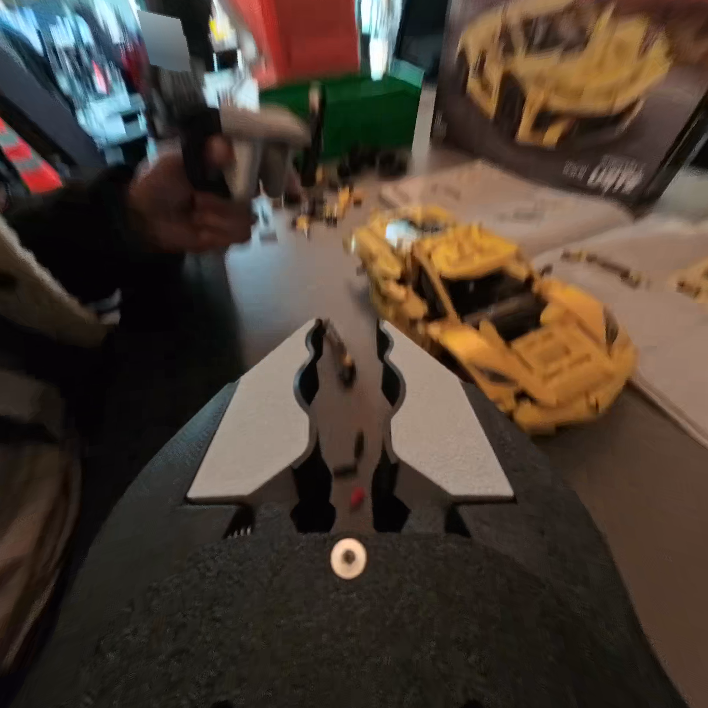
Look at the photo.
(1) Could you check if the yellow car at pixel (494, 314) is closer to the camera than 10 centimetres? Reply YES or NO.
Solution: NO
(2) distance camera the grey table at pixel (291, 276)
Solution: Looks like 34.5 centimetres.
(3) Need the farther of the spot at pixel (284, 547) and the spot at pixel (24, 532) from the camera.
Solution: The spot at pixel (24, 532) is more distant.
(4) Is the spot at pixel (682, 240) nearer than 10 centimetres to the camera or not? Reply YES or NO.
Solution: NO
(5) Tell me which of the spot at pixel (431, 28) and the spot at pixel (125, 27) is more distant from the lens.
Solution: The spot at pixel (125, 27).
(6) Where along the depth axis is the spot at pixel (29, 684), counting from the camera?
Solution: Roughly 4.1 centimetres from the viewpoint.
(7) Find the distance between the spot at pixel (158, 172) and the camera.
Solution: Somewhere near 24.3 centimetres.
(8) Based on this photo, what's the distance between the grey table at pixel (291, 276) and the yellow car at pixel (494, 314)?
Solution: Roughly 22.5 centimetres.
